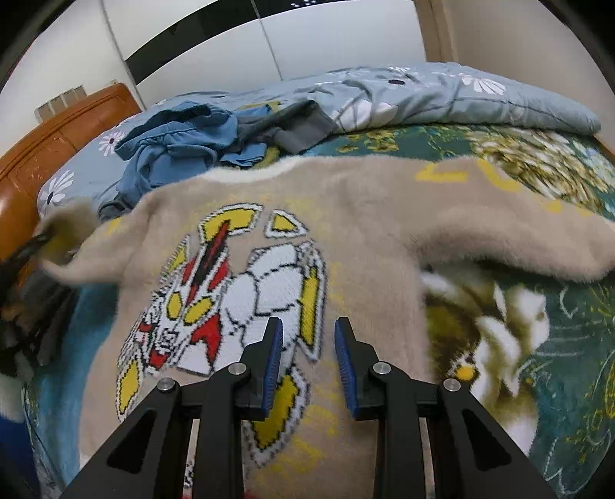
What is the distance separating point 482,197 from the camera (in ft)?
0.481

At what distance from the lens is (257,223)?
22.5 centimetres

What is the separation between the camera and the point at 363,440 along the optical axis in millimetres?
90

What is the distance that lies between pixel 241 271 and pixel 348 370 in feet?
0.437

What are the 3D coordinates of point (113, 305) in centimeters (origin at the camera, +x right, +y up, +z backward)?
(-24.6, -5.2, -22.4)

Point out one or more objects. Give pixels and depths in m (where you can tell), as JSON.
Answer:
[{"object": "fuzzy beige sweater", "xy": [365, 215], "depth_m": 0.180}, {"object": "orange wooden headboard", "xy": [50, 146]}, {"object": "light blue daisy quilt", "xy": [441, 96], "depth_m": 0.276}]

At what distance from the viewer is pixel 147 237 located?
0.254 meters

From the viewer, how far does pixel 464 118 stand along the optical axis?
27.9cm

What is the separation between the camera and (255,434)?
0.336ft

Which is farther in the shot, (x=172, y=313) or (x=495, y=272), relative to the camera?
(x=172, y=313)

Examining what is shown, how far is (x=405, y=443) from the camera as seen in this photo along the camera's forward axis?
45 millimetres

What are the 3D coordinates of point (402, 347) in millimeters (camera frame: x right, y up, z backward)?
(51, -44, -113)

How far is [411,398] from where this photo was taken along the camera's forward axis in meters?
0.061

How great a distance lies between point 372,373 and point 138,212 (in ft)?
1.071

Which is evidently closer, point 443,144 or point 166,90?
point 443,144

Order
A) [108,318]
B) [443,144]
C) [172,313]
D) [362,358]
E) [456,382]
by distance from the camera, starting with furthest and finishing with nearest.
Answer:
[443,144], [108,318], [172,313], [362,358], [456,382]

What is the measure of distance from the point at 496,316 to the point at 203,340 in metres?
0.206

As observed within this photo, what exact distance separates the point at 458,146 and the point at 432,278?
9.28 inches
